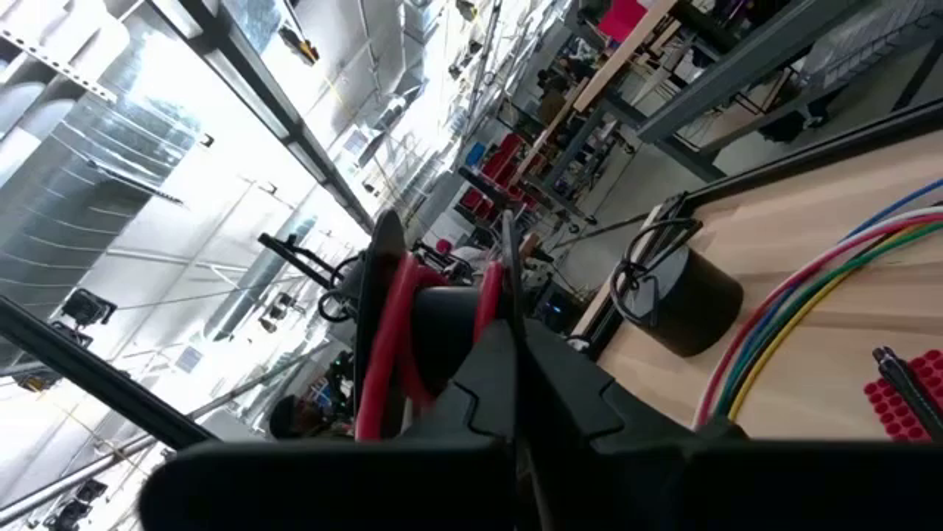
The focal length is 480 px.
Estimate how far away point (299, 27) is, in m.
3.493
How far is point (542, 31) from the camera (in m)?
5.500
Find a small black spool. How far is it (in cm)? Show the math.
Pixel: (682, 297)
Endpoints: (650, 266), (716, 338)
Apparent size = sqrt((716 - 650)^2 + (338 - 266)^2) = 98 px
Real size ≈ 10.0 cm
Distance = focal length * real size / apparent size = 480 * 10.0 / 98 = 49.0 cm
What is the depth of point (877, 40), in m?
1.235
